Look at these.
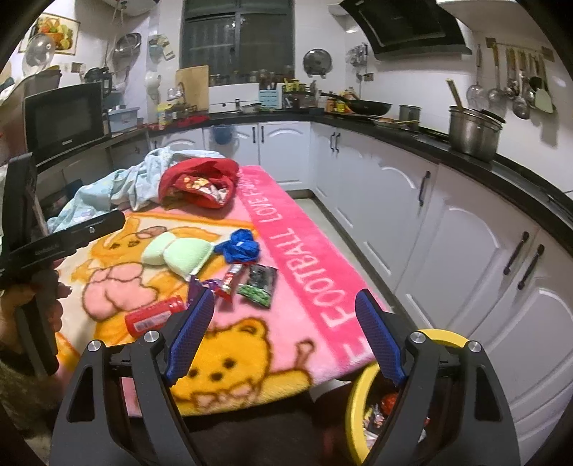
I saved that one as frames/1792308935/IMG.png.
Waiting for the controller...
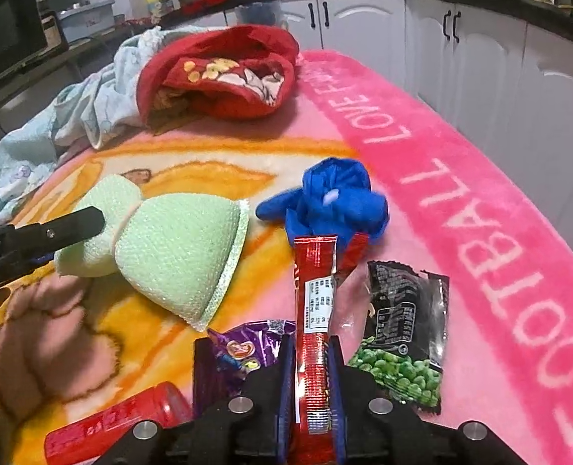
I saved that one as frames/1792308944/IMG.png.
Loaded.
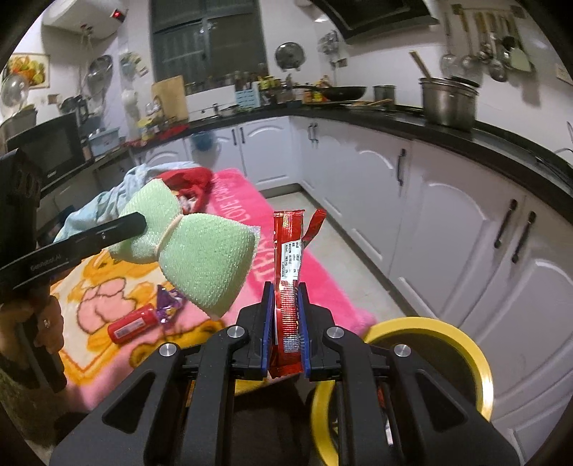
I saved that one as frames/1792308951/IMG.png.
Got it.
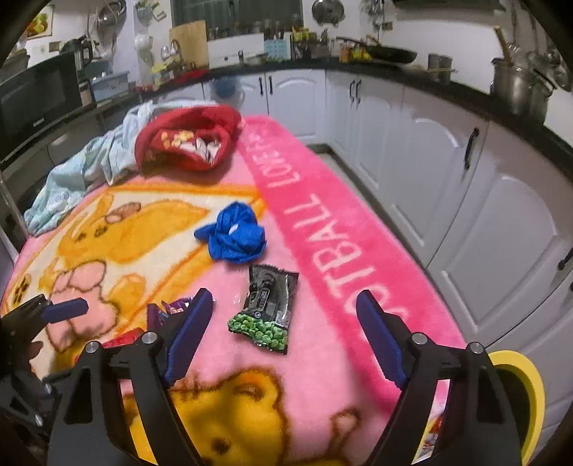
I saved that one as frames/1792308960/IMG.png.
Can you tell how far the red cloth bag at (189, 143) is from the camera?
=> Roughly 0.311 meters
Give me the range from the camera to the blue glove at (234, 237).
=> Roughly 0.213 meters
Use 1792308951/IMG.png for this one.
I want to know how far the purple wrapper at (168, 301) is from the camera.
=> Roughly 0.284 meters
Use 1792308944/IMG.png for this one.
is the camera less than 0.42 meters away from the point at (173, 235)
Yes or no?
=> Yes
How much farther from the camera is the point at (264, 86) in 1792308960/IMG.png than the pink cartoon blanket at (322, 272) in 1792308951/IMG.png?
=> 0.882 meters
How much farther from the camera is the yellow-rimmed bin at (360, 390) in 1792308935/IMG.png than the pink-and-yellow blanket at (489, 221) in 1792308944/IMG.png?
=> 0.030 meters
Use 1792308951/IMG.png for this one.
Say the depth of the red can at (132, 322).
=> Roughly 0.247 meters
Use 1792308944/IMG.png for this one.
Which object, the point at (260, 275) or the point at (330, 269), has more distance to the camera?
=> The point at (260, 275)
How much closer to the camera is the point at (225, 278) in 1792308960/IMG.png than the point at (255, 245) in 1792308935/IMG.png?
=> 0.154 meters
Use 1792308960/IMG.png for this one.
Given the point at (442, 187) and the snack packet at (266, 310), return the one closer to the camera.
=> The snack packet at (266, 310)
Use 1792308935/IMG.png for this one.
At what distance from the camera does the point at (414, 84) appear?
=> Roughly 1.022 meters
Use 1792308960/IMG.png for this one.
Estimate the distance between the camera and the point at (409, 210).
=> Roughly 0.804 meters
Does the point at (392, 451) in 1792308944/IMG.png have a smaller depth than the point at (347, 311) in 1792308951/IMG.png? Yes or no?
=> Yes
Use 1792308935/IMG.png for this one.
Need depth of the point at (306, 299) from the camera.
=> Roughly 0.306 meters
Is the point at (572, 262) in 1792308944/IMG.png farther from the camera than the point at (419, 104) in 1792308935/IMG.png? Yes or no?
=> No
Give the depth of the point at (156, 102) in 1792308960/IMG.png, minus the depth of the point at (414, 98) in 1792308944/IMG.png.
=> 0.762 meters
